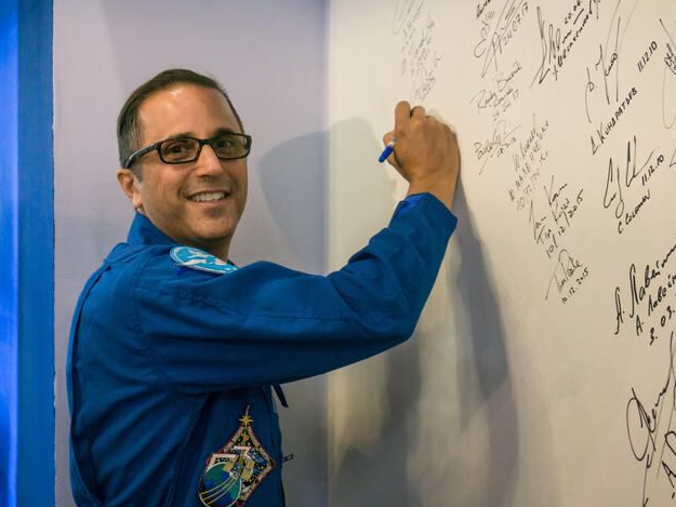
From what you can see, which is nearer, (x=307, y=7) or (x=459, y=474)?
(x=459, y=474)

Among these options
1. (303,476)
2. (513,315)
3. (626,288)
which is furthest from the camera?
(303,476)

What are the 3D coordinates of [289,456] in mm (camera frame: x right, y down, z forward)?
(-94, 391, 1670)

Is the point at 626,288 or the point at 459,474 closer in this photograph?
the point at 626,288

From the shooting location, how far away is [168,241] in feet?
4.70

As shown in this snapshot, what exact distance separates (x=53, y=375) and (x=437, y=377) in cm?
69

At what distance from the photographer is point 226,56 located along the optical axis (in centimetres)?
177

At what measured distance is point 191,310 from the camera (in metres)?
1.19

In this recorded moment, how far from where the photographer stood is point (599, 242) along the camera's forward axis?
3.83 ft

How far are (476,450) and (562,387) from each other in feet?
0.81

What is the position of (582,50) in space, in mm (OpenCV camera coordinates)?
(330, -275, 1185)

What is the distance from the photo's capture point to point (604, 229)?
45.6 inches

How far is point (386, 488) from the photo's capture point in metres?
1.67

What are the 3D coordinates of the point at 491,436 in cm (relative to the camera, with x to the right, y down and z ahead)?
(24, 29, 138)

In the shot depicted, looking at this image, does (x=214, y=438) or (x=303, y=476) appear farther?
(x=303, y=476)

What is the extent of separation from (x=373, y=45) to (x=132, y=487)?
93 cm

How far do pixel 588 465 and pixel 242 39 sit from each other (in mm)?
1087

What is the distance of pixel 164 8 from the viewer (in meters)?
1.70

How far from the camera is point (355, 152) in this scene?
69.0 inches

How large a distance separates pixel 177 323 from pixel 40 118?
0.62m

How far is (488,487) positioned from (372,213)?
0.57m

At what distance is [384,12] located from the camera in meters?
1.65

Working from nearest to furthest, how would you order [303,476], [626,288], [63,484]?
[626,288] < [63,484] < [303,476]
